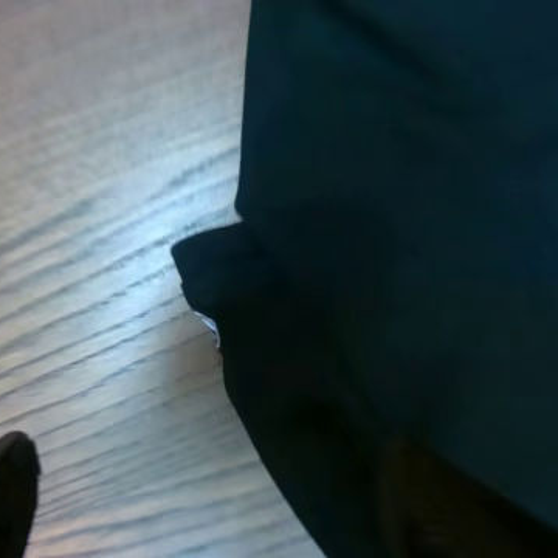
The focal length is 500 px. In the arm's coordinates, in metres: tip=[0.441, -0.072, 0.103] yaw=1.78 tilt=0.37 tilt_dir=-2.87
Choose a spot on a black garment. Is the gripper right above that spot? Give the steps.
Black garment: pixel (451, 285)
Spot straight below the gripper: (214, 347)
Gap right in the image ≈ 0.092 m
Gap up in the image ≈ 0.026 m
Image right, in the arm's axes = (cos(yaw), sin(yaw)) = (cos(1.78), sin(1.78)) = (-0.208, 0.978)
Image up, in the arm's axes = (-sin(yaw), cos(yaw)) = (-0.978, -0.208)
Move = gap right × image right + gap up × image up = 0.092 × (-0.208, 0.978) + 0.026 × (-0.978, -0.208) = (-0.045, 0.085) m
New position = tip + move = (0.441, -0.072) + (-0.045, 0.085) = (0.396, 0.013) m
Length of the move = √((-0.045)² + 0.085²) = 0.096 m
Lined up (within 0.02 m)? 0.096 ≥ 0.02, so no
